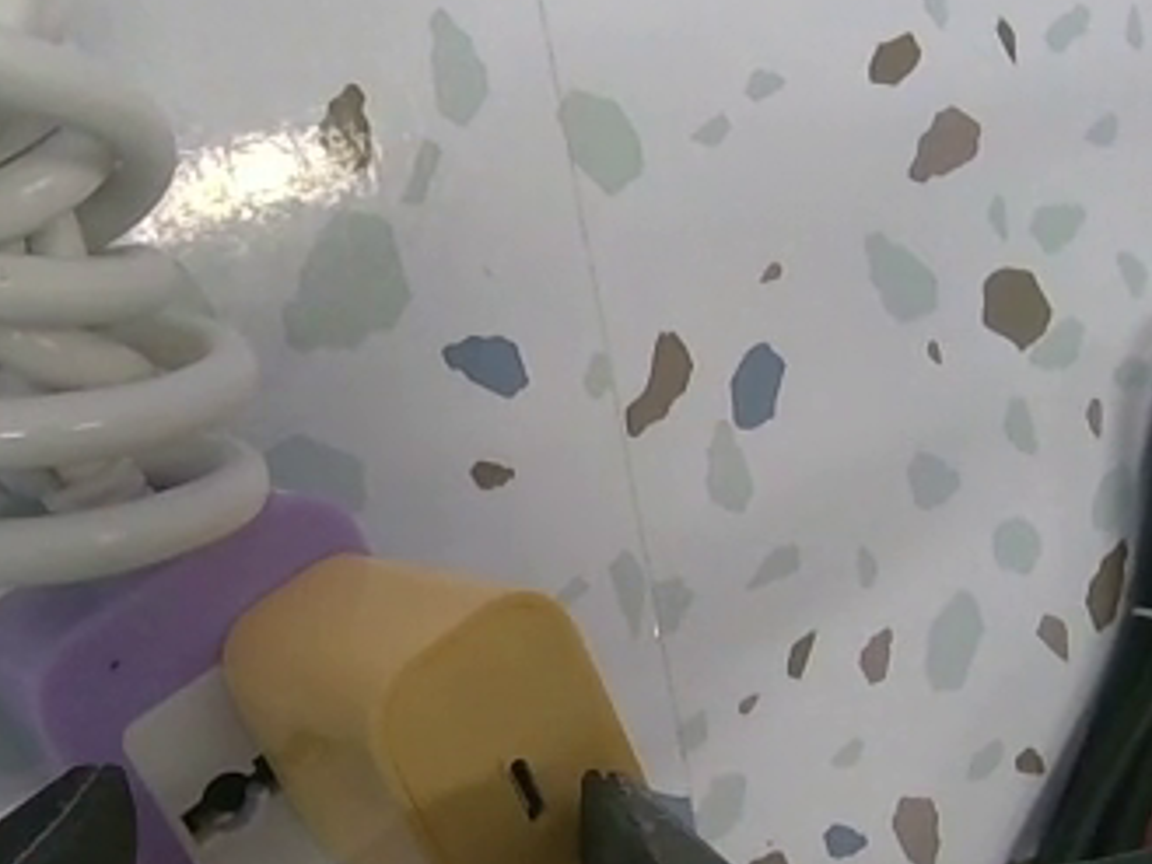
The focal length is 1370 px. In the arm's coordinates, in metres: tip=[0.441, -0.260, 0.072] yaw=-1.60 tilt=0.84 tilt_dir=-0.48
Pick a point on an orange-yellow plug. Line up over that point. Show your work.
Orange-yellow plug: at (456, 753)
Going straight down, the gripper lands at: (349, 795)
Error right in the image ≈ 0.007 m
Error up in the image ≈ 0.007 m
Image right, in the arm's axes = (cos(yaw), sin(yaw)) = (cos(-1.60), sin(-1.60)) = (-0.029, -1.000)
Image up, in the arm's axes = (-sin(yaw), cos(yaw)) = (1.000, -0.029)
Move = error right * image right + error up * image up = 0.007 * (-0.029, -1.000) + 0.007 * (1.000, -0.029) = (0.007, -0.007) m
Goal = tip + move = (0.441, -0.260) + (0.007, -0.007) = (0.448, -0.267) m
Length of the move = sqrt(0.007^2 + (-0.007)^2) = 0.010 m
Lined up before moving (within 0.02 m)? 0.010 < 0.02, so yes
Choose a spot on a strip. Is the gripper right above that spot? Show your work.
Strip: at (106, 666)
Going straight down, the gripper lands at: (349, 795)
Error right in the image ≈ -0.018 m
Error up in the image ≈ 0.010 m
Image right, in the arm's axes = (cos(yaw), sin(yaw)) = (cos(-1.60), sin(-1.60)) = (-0.029, -1.000)
Image up, in the arm's axes = (-sin(yaw), cos(yaw)) = (1.000, -0.029)
Move = error right * image right + error up * image up = -0.018 * (-0.029, -1.000) + 0.010 * (1.000, -0.029) = (0.011, 0.018) m
Goal = tip + move = (0.441, -0.260) + (0.011, 0.018) = (0.452, -0.242) m
Length of the move = sqrt(0.011^2 + 0.018^2) = 0.021 m
Lined up (within 0.02 m)? 0.021 >= 0.02, so no
